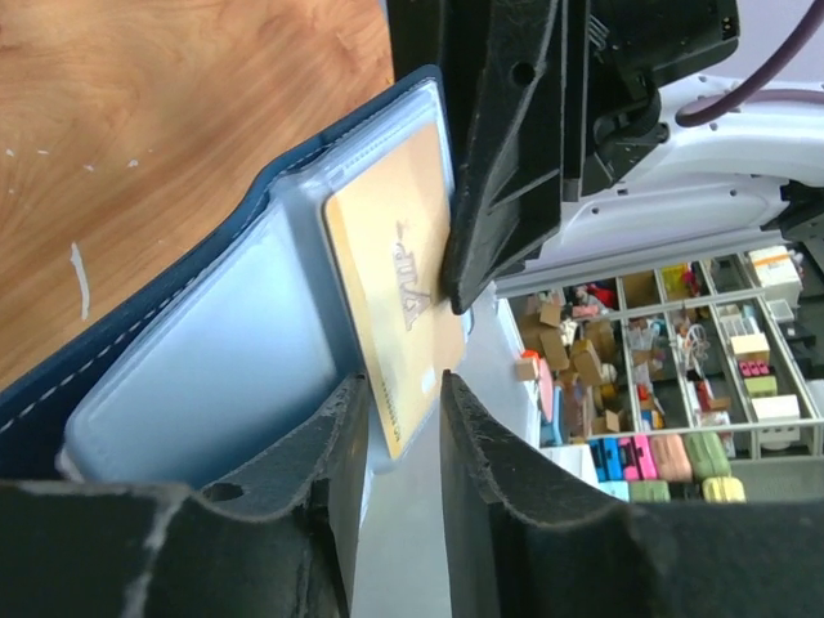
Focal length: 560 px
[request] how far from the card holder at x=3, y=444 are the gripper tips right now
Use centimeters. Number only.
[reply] 9.0
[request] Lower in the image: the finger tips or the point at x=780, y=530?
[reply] the point at x=780, y=530
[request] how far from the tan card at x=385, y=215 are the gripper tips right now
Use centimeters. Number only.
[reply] 4.4
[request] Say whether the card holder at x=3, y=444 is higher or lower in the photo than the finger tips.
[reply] lower
